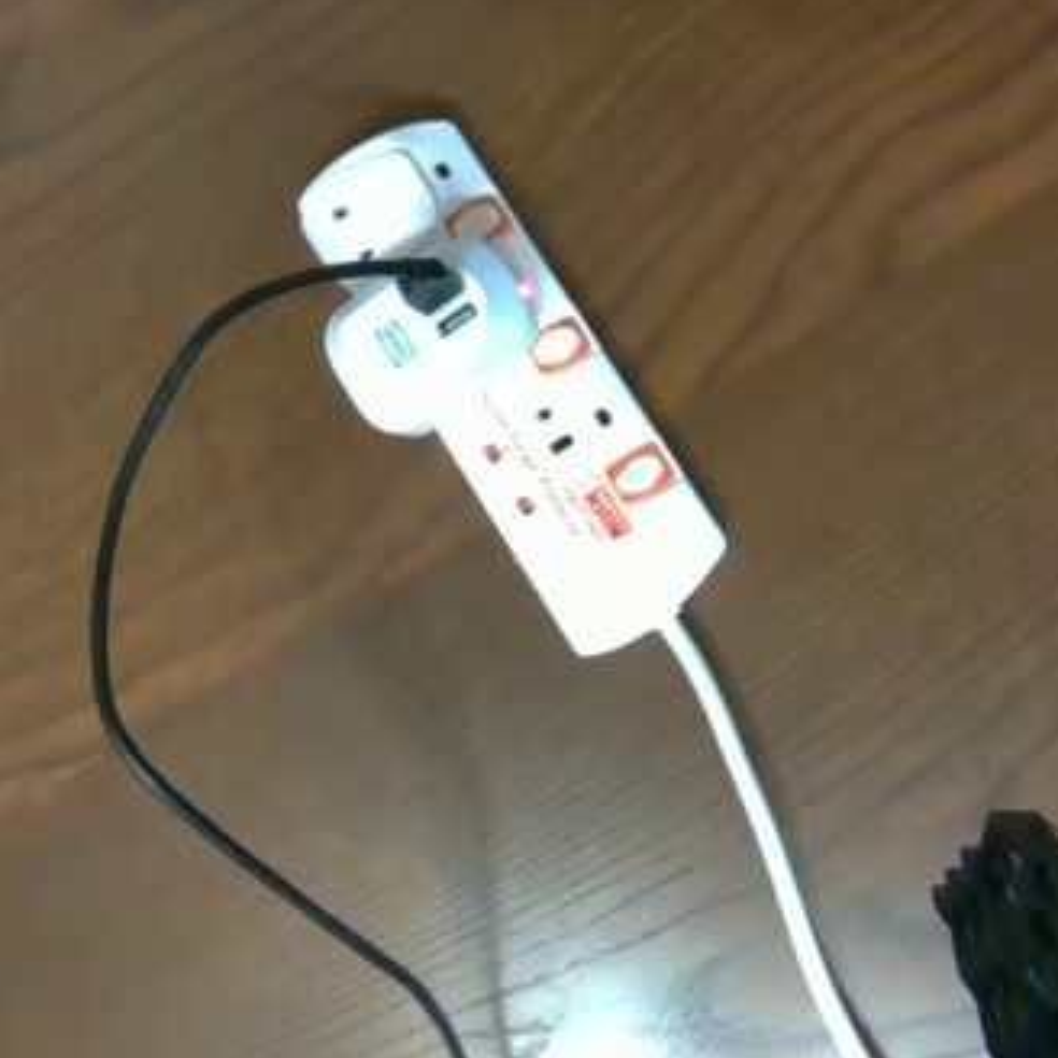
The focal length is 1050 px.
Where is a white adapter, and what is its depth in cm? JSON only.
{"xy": [479, 366], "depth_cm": 35.6}
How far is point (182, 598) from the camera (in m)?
0.438
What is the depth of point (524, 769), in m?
0.401
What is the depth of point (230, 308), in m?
0.417
